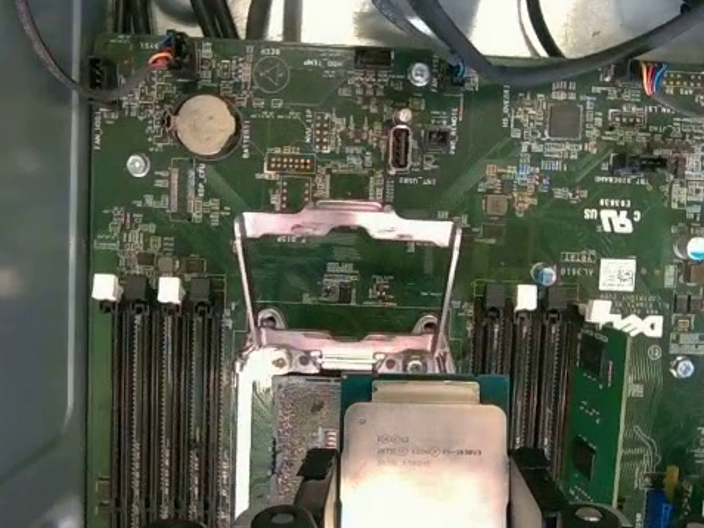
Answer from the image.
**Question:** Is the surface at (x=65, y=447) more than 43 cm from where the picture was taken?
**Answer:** no

